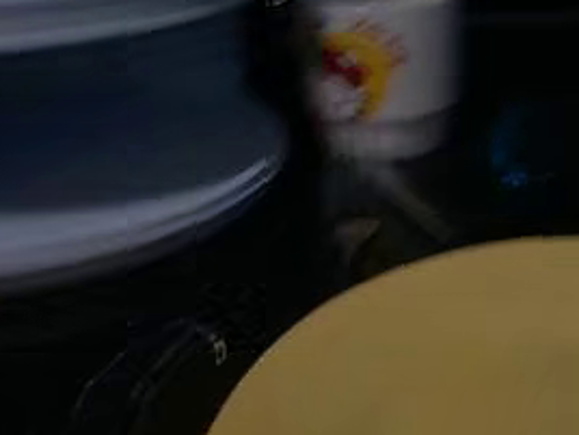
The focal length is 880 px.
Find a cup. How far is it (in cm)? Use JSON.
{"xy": [387, 29], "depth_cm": 40.5}
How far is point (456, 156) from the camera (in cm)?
43.8
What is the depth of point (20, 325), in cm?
30.0
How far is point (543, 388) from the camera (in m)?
0.265
